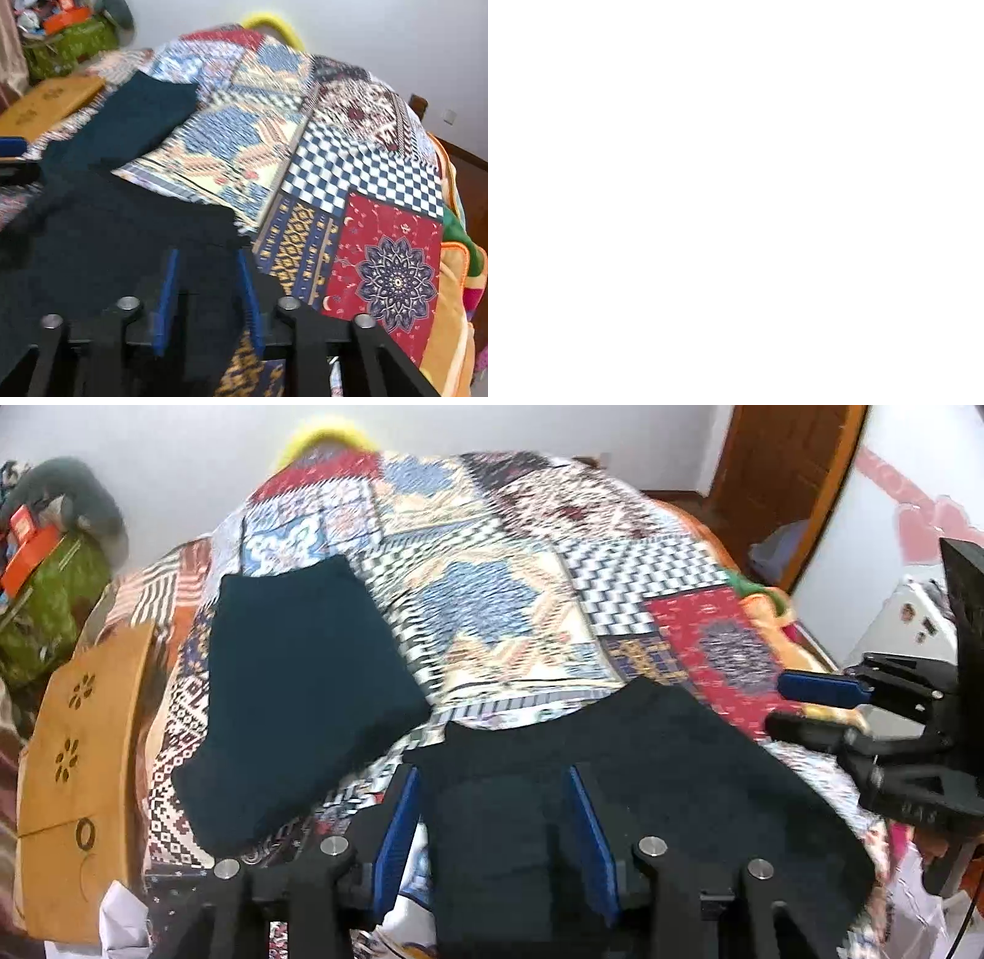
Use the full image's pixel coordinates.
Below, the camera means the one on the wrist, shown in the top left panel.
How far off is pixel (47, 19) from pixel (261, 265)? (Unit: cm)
181.4

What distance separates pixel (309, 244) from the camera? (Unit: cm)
28.2

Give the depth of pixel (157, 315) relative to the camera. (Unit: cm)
6.5

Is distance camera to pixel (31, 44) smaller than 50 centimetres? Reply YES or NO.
NO

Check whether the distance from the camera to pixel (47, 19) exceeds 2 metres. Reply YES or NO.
NO

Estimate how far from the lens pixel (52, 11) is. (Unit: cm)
91.9

